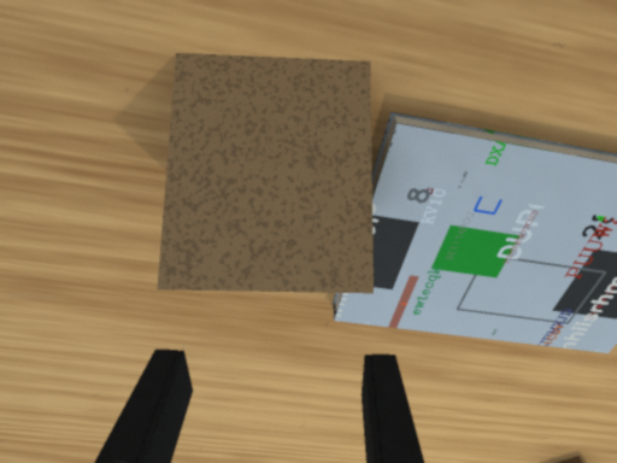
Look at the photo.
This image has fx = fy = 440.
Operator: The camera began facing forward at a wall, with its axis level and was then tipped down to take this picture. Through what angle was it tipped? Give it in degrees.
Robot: 55
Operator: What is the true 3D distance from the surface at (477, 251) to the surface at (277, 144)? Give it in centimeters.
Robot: 13.6
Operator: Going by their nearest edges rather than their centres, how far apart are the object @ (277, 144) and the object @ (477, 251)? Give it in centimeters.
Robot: 0.6
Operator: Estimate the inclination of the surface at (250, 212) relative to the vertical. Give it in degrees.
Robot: 44
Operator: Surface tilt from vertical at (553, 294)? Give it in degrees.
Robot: 90
